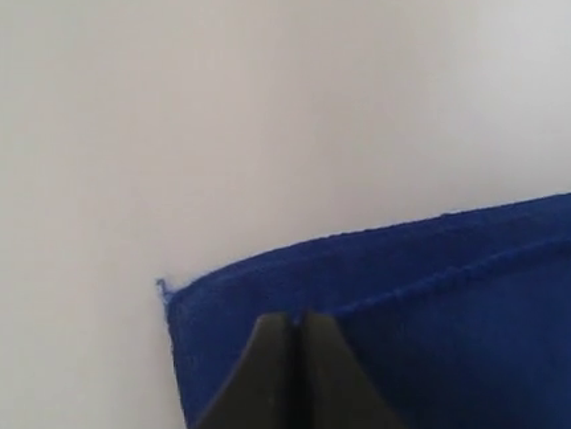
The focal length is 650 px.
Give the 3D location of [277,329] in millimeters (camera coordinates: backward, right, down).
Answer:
(-108, -1, 19)

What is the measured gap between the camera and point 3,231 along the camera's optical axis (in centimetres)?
23.4

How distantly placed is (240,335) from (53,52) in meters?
0.141

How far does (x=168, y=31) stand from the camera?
0.919ft

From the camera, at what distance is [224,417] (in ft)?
0.272

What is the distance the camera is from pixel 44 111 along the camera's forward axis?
0.836ft

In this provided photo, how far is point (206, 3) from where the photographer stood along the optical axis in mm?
289

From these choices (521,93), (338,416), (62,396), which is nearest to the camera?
(338,416)

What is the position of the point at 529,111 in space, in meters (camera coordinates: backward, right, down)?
(-0.297, 0.111, -0.047)

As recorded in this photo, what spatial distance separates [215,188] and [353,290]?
0.067 m

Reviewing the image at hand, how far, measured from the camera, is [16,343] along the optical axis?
22.1 cm

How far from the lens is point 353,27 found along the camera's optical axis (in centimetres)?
29.8

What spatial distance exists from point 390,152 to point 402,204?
0.94 inches

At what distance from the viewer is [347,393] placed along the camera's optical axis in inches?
3.47

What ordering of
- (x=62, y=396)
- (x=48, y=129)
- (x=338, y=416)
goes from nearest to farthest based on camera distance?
(x=338, y=416) → (x=62, y=396) → (x=48, y=129)

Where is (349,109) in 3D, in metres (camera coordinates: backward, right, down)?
(-0.281, 0.028, -0.046)

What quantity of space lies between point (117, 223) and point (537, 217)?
0.165 metres

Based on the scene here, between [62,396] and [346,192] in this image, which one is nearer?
[62,396]

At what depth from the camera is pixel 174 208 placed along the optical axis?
0.248m

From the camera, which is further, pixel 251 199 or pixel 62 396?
pixel 251 199

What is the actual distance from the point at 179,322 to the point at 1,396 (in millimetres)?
60

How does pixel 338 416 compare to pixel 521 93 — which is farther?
pixel 521 93

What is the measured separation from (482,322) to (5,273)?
0.169 meters
